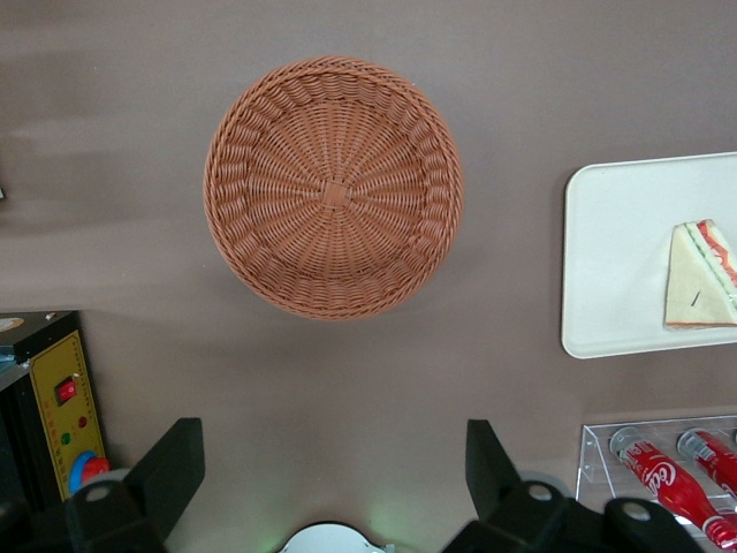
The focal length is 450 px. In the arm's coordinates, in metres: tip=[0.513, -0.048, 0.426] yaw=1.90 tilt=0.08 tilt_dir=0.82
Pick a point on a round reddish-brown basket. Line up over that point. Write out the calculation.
Round reddish-brown basket: at (334, 187)
Going straight down, the gripper lands at: (347, 248)
Offset right in the image ≈ -0.014 m
Offset up in the image ≈ 0.076 m
Image right, in the arm's axes = (cos(yaw), sin(yaw)) = (cos(1.90), sin(1.90)) = (-0.323, 0.946)
Image up, in the arm's axes = (-sin(yaw), cos(yaw)) = (-0.946, -0.323)
Move = offset right · image right + offset up · image up = -0.014 · (-0.323, 0.946) + 0.076 · (-0.946, -0.323) = (-0.067, -0.038) m
Target = tip + move = (0.513, -0.048) + (-0.067, -0.038) = (0.446, -0.086) m
Distance to move = √((-0.067)² + (-0.038)²) = 0.077 m
Lined up to begin with (within 0.02 m)? 0.077 ≥ 0.02, so no
